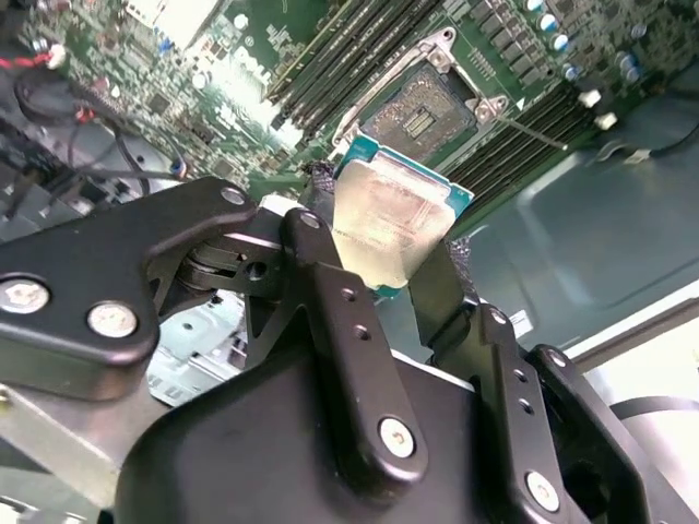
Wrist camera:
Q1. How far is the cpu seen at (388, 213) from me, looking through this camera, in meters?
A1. approx. 0.144 m

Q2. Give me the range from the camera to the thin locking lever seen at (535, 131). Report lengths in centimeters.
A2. approx. 28.9 cm

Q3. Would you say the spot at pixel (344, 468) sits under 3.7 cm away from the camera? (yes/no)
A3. no

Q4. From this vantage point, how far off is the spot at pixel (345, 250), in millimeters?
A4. approx. 152 mm

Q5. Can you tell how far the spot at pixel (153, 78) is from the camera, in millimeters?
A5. approx. 278 mm

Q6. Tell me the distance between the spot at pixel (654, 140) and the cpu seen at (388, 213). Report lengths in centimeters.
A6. approx. 20.6 cm

